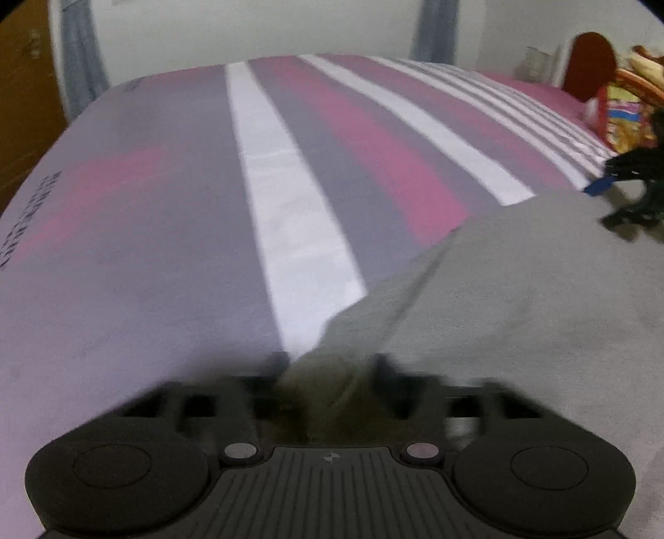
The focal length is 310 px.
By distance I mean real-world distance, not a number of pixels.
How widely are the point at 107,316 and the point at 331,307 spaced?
11.9 cm

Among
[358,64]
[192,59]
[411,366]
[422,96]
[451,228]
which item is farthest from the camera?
[192,59]

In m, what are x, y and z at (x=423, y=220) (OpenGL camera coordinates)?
(0.058, 0.032, -0.189)

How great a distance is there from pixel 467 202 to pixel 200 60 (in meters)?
1.435

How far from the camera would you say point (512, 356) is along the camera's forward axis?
121 millimetres

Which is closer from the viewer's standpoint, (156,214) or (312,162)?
(156,214)

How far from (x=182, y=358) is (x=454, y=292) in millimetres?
132

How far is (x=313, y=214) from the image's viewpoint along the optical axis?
188 mm

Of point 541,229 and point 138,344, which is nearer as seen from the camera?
point 138,344

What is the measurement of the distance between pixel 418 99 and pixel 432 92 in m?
0.075

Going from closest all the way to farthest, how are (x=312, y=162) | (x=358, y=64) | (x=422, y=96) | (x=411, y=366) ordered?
(x=411, y=366) → (x=312, y=162) → (x=422, y=96) → (x=358, y=64)

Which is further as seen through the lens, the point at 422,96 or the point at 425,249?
the point at 422,96

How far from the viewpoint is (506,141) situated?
30.9 centimetres

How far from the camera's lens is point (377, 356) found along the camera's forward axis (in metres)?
0.119

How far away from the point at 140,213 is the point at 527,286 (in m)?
0.257

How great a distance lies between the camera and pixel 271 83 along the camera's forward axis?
0.434 metres

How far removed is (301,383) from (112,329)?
101 mm

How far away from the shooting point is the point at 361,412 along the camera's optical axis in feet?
0.348

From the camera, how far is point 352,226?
182 mm

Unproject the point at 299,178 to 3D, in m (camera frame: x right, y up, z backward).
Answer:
(-0.023, 0.066, -0.217)

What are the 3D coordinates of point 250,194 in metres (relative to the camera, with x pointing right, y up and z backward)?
(-0.055, 0.051, -0.202)

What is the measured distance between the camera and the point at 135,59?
93.5 cm

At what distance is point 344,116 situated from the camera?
0.313 metres
